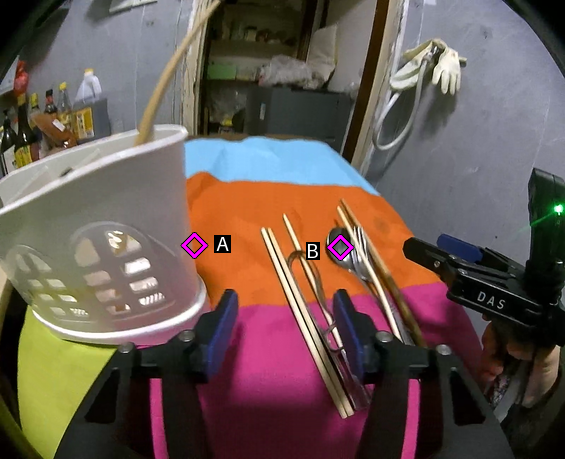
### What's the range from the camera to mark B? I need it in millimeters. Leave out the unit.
217

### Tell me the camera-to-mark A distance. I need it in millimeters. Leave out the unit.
199

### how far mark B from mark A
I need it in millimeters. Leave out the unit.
146

